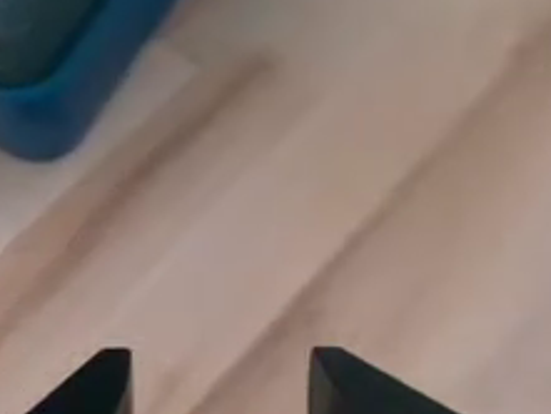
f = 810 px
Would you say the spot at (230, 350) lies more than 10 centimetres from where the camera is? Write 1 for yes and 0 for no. 1
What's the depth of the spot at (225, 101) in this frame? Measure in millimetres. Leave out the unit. 342
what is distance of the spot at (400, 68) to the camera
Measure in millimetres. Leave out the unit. 359
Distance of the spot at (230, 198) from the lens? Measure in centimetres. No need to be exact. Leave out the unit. 33
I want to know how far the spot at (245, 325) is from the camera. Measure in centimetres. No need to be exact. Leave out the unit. 31
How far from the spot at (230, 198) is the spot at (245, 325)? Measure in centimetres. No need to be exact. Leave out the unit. 5
